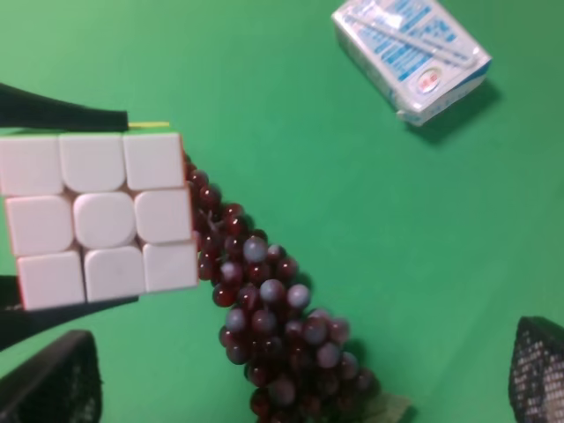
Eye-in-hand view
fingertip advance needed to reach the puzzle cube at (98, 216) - 6.2cm.
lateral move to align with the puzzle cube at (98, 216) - 6.4cm to the left.
